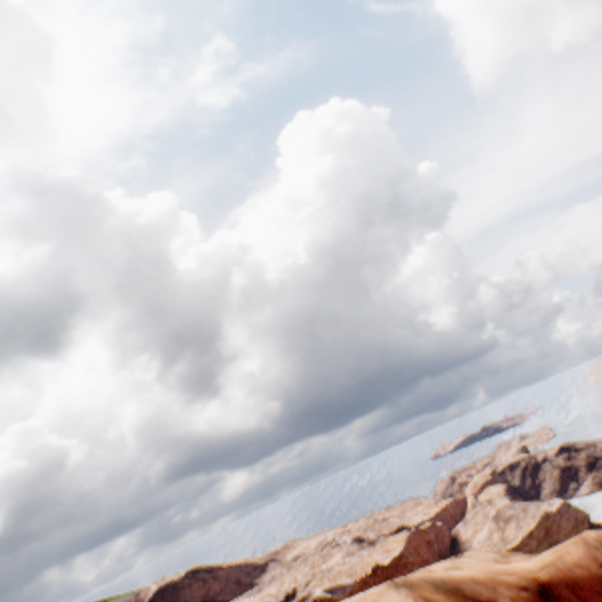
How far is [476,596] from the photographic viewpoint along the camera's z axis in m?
13.0

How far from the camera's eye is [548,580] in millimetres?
13785

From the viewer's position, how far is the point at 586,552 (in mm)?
14705

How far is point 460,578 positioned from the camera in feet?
44.5

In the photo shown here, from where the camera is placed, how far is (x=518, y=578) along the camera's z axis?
1370 cm

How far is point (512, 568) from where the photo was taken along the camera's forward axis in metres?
15.5

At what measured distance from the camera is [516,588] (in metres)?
13.4

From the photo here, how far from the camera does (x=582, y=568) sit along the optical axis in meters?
14.2
